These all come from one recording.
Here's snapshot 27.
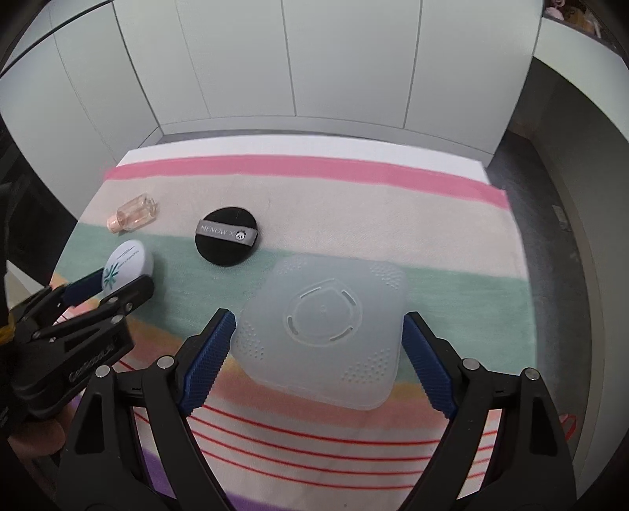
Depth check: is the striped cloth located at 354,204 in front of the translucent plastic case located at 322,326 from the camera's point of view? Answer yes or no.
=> no
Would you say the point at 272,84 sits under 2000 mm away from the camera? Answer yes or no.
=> yes
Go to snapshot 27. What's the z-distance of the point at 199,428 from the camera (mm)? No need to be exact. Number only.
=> 117
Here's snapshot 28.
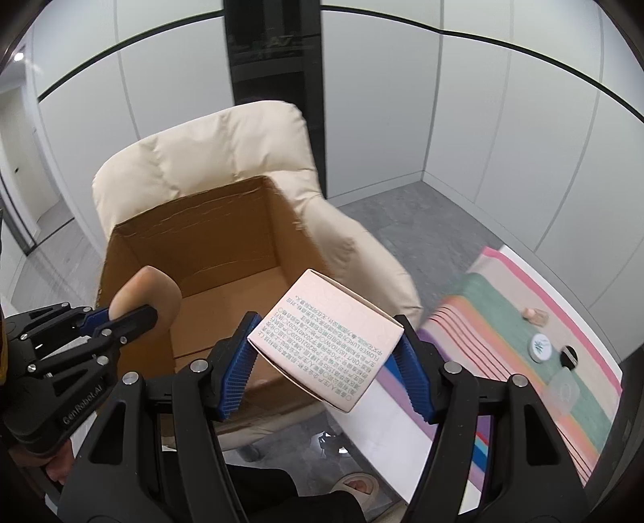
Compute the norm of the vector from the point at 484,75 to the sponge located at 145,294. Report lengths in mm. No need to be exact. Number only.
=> 1437
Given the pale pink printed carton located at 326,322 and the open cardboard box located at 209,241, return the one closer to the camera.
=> pale pink printed carton
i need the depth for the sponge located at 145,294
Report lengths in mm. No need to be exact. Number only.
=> 142
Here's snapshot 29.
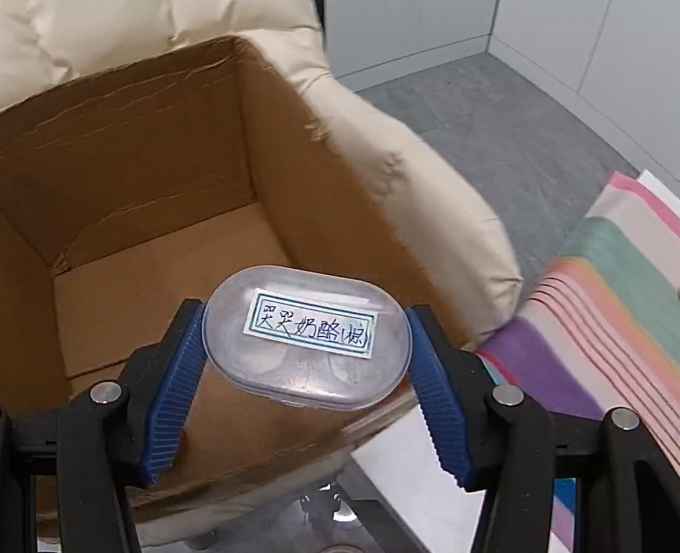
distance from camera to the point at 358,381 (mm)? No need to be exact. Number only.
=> 116
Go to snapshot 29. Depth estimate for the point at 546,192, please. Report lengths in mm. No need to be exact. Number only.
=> 1049
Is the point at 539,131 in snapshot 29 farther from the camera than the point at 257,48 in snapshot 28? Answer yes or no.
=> yes
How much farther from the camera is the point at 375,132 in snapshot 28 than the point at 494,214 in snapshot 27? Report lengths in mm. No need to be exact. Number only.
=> 929
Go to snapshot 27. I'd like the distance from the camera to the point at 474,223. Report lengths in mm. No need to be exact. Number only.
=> 185
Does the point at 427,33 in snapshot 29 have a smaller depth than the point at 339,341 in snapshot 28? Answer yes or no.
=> no
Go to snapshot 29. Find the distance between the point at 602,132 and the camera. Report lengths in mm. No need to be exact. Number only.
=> 1152
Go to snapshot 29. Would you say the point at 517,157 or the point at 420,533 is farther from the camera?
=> point at 517,157
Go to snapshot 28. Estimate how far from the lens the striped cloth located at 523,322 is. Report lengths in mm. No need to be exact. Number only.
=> 342
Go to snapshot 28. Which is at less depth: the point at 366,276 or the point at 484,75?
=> point at 366,276
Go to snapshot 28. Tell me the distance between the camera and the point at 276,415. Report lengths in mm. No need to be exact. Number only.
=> 290
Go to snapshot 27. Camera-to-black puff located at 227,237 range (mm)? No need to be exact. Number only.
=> 175
